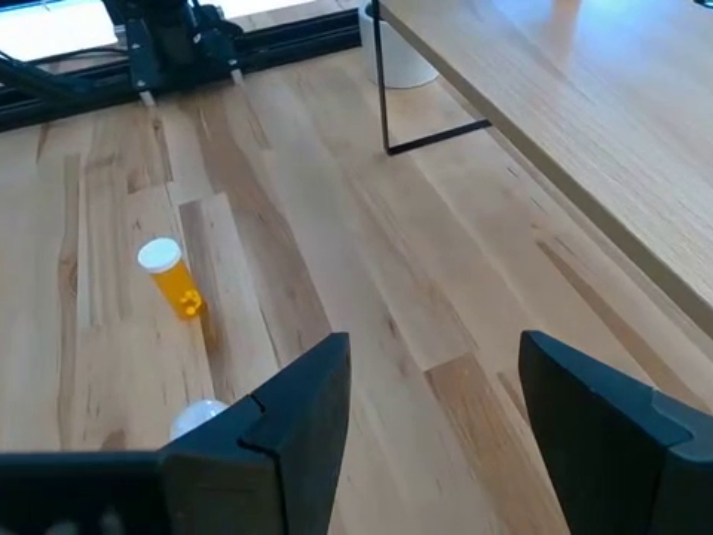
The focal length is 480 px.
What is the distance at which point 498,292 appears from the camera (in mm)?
353

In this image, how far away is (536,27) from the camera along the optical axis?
1.037 feet

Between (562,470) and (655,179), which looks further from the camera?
(655,179)

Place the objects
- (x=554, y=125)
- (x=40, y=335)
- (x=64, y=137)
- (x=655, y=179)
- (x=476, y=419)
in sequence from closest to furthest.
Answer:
(x=655, y=179) < (x=554, y=125) < (x=476, y=419) < (x=40, y=335) < (x=64, y=137)

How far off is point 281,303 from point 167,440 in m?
0.118

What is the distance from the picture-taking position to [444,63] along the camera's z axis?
296 mm

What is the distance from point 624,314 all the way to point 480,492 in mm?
167

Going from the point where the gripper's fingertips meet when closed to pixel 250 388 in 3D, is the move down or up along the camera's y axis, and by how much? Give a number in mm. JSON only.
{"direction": "down", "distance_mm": 61}

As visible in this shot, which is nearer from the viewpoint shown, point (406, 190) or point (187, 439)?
point (187, 439)

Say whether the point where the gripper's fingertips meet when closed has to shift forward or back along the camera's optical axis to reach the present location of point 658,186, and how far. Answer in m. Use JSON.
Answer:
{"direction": "forward", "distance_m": 0.094}

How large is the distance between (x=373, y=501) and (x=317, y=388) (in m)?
0.223

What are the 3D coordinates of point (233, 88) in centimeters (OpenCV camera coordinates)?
(-14.6, -21.6, 59.1)

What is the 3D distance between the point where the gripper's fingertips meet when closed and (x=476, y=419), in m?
0.206

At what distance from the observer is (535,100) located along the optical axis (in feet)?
0.841

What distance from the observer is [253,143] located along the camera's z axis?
0.512m

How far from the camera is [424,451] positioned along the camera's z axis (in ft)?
0.929

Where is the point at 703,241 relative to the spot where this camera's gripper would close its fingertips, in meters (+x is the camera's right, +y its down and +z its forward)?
(0.119, -0.029, 0.072)

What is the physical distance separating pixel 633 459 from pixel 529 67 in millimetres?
273

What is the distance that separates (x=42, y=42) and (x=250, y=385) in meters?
0.682

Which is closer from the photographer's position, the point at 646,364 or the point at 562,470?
the point at 562,470

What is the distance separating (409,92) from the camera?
0.549 meters

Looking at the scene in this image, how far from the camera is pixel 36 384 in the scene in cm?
34.5

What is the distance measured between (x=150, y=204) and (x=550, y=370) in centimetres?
44.7

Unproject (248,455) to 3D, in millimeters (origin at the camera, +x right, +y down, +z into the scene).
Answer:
(-13, 22, 58)

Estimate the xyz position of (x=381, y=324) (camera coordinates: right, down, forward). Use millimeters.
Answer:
(18, 41, 345)

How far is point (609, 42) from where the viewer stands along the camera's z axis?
0.295 metres

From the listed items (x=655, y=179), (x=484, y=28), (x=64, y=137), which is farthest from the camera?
(x=64, y=137)
